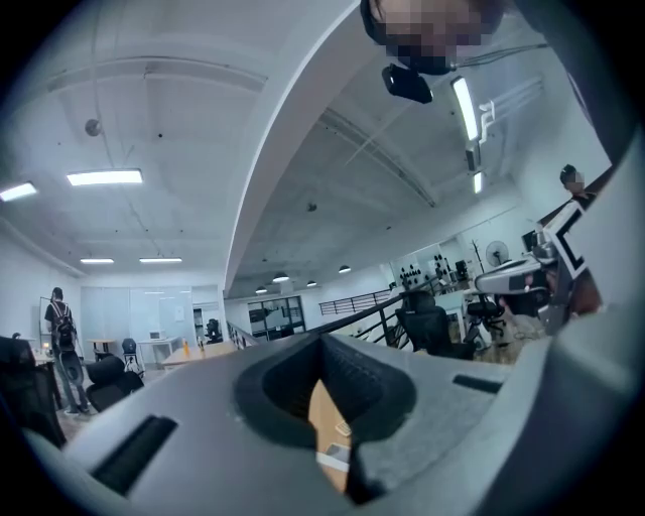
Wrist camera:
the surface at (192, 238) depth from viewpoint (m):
3.69
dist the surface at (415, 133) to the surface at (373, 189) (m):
1.70
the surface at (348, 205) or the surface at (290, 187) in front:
surface at (290, 187)
